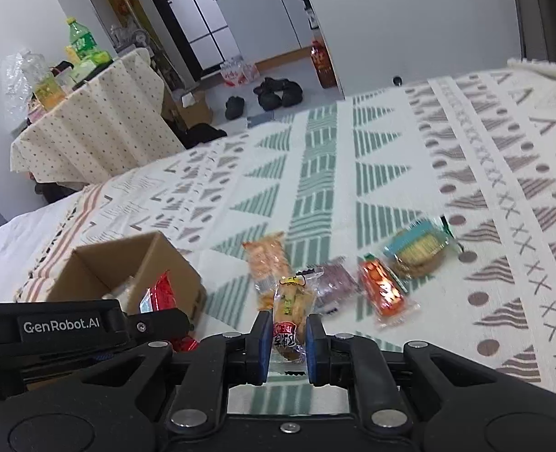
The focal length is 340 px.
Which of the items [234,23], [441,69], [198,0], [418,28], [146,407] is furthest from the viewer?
[198,0]

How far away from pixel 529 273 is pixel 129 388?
29.0 cm

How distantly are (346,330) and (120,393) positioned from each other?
22.8 cm

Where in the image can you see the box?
(98, 270)

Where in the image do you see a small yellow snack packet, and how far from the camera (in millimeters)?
[291,307], 131 millimeters

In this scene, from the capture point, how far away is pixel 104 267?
1.176 ft

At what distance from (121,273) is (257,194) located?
21.4 centimetres

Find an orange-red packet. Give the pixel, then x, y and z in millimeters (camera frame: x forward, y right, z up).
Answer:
(383, 291), at (257, 84, -52)

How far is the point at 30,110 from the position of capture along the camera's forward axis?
3.289 ft

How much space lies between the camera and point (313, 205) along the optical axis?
0.404 metres

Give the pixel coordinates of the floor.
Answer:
[251, 99]

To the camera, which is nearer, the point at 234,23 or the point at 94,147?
the point at 94,147

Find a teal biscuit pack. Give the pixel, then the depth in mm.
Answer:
[415, 250], 275 mm

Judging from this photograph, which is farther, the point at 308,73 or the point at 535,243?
the point at 308,73

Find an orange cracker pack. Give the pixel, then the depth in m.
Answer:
(267, 257), 0.335 m

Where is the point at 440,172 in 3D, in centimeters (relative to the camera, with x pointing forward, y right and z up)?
(35.3, 18.3, 6.2)

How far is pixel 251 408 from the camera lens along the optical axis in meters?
0.241

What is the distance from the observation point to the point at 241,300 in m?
0.334

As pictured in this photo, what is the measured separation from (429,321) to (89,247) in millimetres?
350

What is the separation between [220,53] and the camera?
299.5 centimetres

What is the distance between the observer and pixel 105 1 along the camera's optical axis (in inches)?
95.97

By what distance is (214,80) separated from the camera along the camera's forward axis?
293.3 cm

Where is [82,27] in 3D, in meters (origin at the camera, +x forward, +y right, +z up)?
(0.856, -0.656, 0.667)
